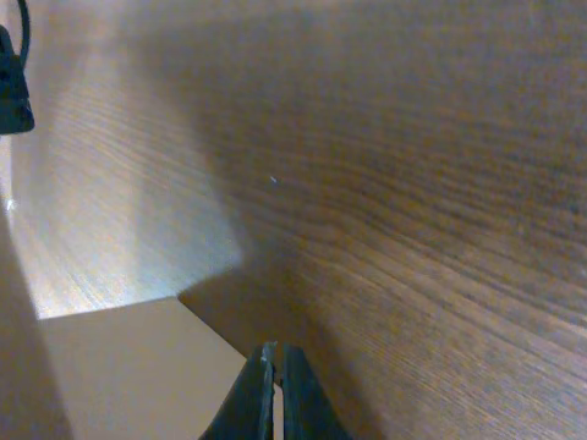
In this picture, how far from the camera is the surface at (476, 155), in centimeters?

approx. 12.7 centimeters

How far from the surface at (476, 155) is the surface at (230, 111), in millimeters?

approx. 136 millimeters

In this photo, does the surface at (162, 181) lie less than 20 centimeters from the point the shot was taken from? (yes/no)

no

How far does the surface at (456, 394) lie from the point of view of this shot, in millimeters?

approx. 136 millimeters

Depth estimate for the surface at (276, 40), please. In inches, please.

approx. 7.5 inches

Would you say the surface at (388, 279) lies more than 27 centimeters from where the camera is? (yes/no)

no

